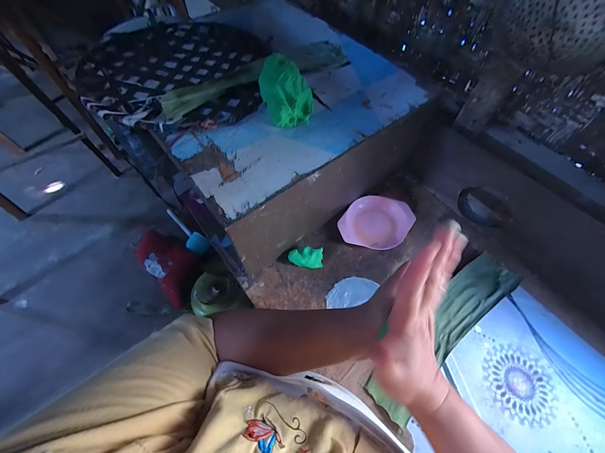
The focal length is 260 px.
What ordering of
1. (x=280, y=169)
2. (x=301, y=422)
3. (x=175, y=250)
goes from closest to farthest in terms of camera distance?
(x=301, y=422) → (x=280, y=169) → (x=175, y=250)

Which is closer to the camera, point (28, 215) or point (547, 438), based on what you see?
point (547, 438)

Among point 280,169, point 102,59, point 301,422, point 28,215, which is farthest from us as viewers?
point 28,215

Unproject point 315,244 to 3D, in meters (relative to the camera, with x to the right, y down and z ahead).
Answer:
(0.031, 0.045, 0.643)

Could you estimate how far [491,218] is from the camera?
2.152 ft

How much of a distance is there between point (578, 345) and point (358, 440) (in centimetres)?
59.8

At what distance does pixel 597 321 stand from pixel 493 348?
0.220 metres

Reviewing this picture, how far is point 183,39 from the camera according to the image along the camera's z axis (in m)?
0.610

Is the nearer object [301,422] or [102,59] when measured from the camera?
[301,422]

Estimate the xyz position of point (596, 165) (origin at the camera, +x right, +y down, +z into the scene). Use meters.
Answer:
(0.632, -0.132, 0.561)

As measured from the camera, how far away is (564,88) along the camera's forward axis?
0.544 metres

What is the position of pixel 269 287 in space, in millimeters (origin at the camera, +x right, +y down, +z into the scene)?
(-72, 134, 568)

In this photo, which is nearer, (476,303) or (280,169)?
(280,169)

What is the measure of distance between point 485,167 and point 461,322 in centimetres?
34.5

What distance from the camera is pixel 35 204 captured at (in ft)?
5.095

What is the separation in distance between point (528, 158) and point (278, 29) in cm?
63.7

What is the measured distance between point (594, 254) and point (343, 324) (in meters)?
0.598

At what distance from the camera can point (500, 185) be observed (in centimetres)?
59.3

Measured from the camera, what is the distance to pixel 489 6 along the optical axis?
0.553 m

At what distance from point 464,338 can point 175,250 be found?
119.8 centimetres

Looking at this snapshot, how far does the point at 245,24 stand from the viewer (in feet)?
2.102

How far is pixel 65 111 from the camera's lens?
142.3 centimetres

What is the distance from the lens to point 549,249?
569 mm
